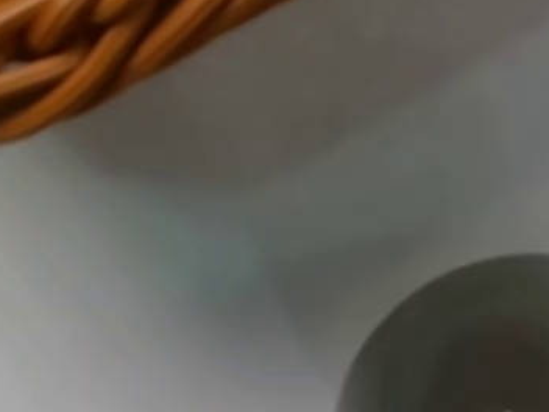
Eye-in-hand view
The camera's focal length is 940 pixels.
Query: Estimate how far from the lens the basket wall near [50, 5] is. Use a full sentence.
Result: The basket wall near [50, 5] sits 9.6 cm from the camera.
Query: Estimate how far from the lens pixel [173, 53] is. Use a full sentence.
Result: Pixel [173, 53] sits 9.8 cm from the camera.
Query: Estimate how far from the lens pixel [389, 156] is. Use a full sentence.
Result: Pixel [389, 156] sits 16.6 cm from the camera.
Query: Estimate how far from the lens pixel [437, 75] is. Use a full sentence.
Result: Pixel [437, 75] sits 16.3 cm from the camera.
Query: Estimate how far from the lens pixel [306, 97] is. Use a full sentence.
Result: Pixel [306, 97] sits 16.4 cm from the camera.
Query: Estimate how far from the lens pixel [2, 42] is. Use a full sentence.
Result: Pixel [2, 42] sits 9.8 cm from the camera.
